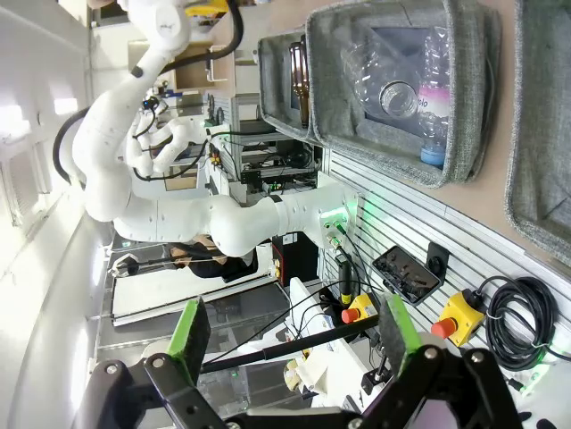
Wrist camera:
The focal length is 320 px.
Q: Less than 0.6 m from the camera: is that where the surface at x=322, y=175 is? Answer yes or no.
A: No
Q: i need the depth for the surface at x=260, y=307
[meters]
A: Roughly 3.75 m
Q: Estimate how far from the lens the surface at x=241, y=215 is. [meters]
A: Roughly 0.86 m
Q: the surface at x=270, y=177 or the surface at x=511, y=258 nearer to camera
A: The surface at x=511, y=258
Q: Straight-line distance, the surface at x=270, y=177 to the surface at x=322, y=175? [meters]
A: Roughly 1.44 m
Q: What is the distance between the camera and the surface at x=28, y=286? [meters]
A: Roughly 2.21 m
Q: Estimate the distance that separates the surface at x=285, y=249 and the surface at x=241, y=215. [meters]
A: Roughly 1.46 m
